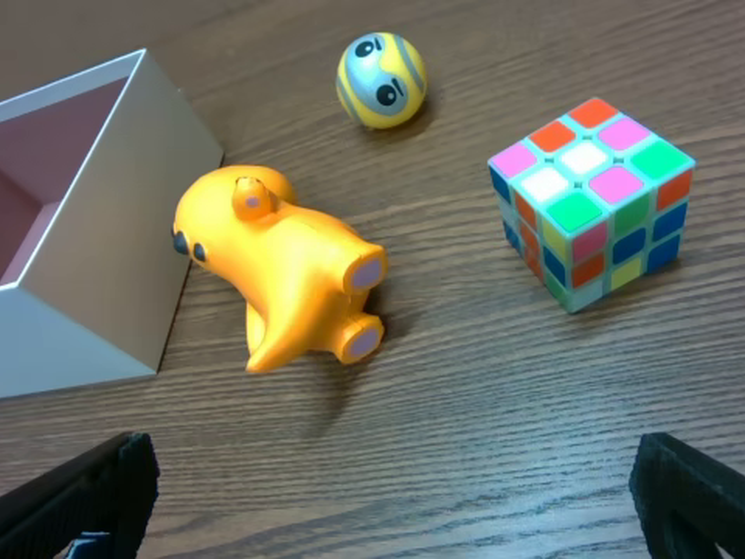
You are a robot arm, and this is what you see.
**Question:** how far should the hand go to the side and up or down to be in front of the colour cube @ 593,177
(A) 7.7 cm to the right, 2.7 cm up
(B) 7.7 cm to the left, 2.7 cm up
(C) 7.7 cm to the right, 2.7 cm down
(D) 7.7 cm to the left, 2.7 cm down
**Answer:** A

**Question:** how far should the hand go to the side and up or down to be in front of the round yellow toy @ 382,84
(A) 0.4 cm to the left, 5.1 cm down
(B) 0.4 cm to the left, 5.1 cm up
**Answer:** B

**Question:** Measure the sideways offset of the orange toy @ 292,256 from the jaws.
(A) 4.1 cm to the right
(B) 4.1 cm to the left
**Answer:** B

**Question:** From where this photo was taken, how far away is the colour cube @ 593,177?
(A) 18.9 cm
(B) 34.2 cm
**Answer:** A

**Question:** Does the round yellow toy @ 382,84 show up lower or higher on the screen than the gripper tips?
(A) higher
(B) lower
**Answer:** A

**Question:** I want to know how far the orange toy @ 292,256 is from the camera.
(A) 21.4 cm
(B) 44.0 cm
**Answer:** A

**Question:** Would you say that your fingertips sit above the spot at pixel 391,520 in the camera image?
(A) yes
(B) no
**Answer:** A

